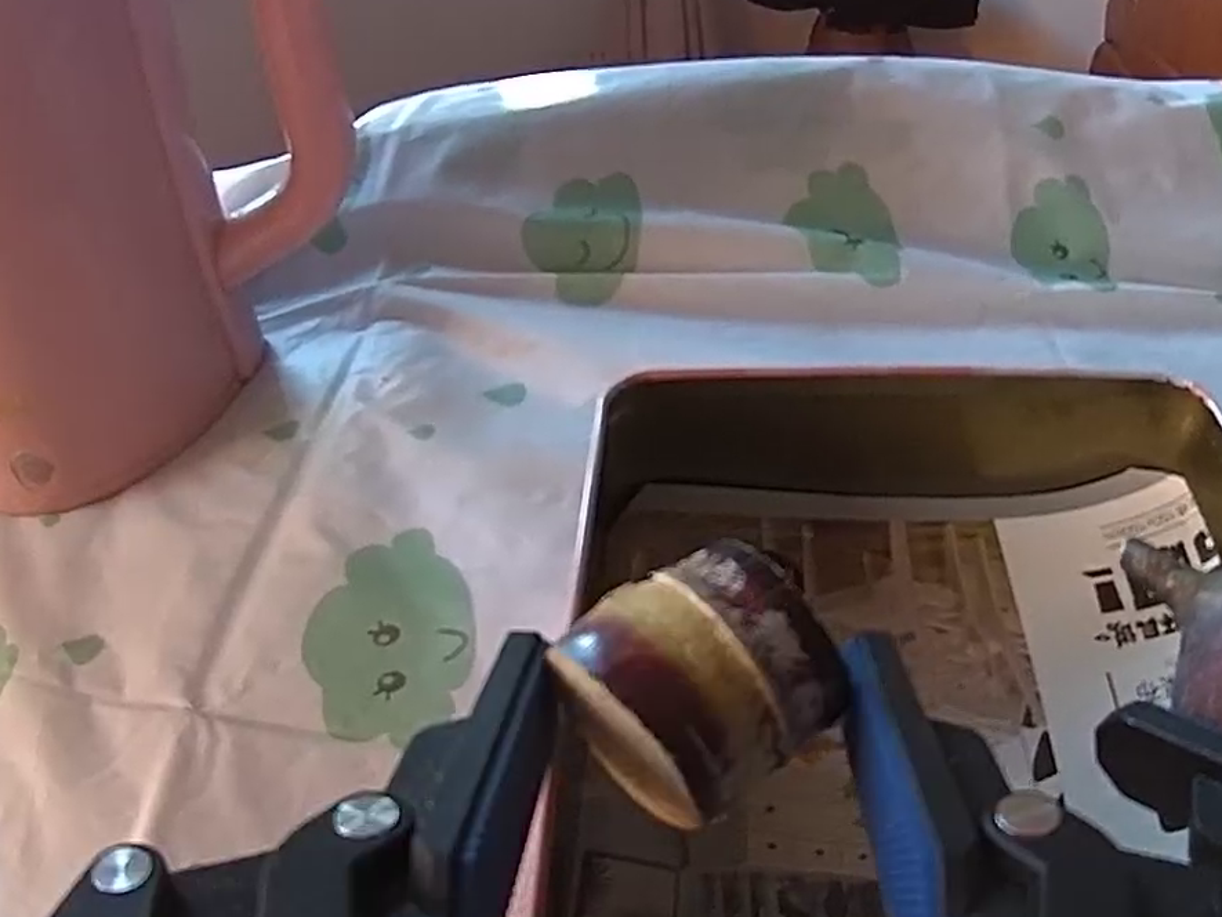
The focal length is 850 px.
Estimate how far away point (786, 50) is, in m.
2.15
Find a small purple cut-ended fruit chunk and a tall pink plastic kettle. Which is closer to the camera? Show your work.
Small purple cut-ended fruit chunk: pixel (700, 687), depth ≈ 9.7 cm
Tall pink plastic kettle: pixel (58, 149), depth ≈ 18.6 cm
Depths: 9.7 < 18.6
Closer: small purple cut-ended fruit chunk
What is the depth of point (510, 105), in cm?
32.4
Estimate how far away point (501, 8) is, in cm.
156.3
